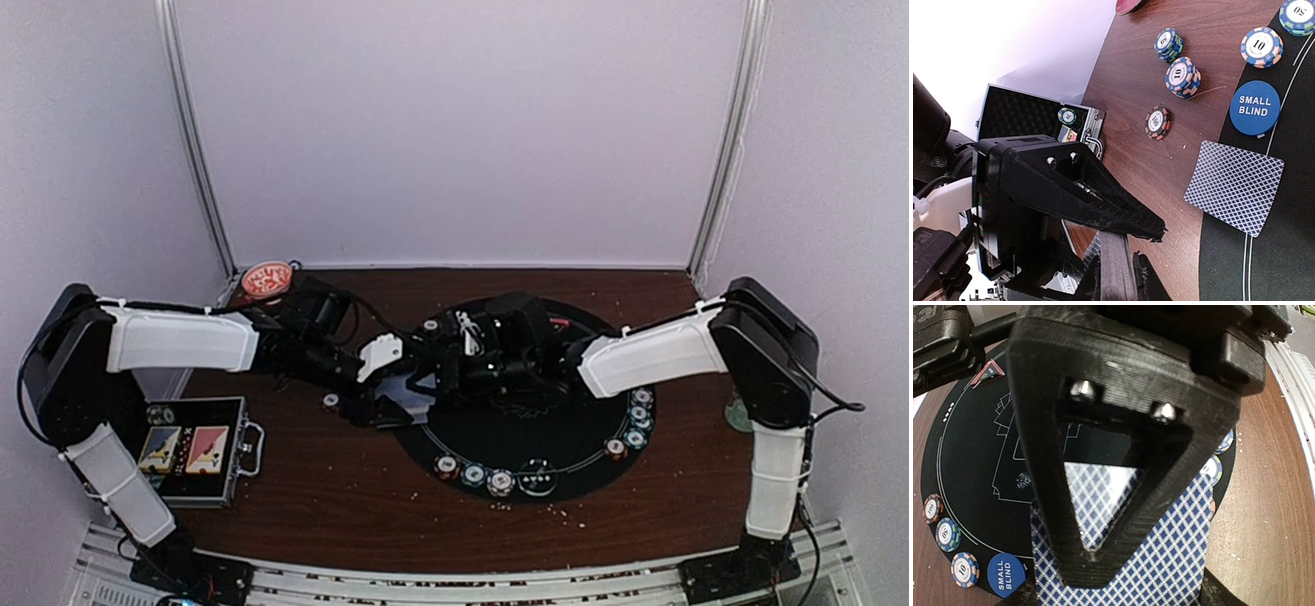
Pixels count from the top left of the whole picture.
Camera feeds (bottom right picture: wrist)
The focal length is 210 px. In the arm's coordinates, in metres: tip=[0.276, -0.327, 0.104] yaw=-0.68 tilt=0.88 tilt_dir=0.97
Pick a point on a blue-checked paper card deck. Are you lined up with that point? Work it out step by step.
Blue-checked paper card deck: at (1164, 556)
Going straight down, the gripper lands at: (1121, 571)
Gap right in the image: about 0.018 m
Gap up in the image: about 0.007 m
Image right, in the arm's axes = (cos(yaw), sin(yaw)) = (cos(-0.68), sin(-0.68)) = (0.778, -0.629)
Image up, in the arm's axes = (-sin(yaw), cos(yaw)) = (0.629, 0.778)
Move = gap right * image right + gap up * image up = 0.018 * (0.778, -0.629) + 0.007 * (0.629, 0.778) = (0.018, -0.006) m
New position = tip + move = (0.276, -0.327) + (0.018, -0.006) = (0.294, -0.333) m
Distance to move = sqrt(0.018^2 + (-0.006)^2) = 0.019 m
Lined up (within 0.02 m)? 0.019 < 0.02, so yes
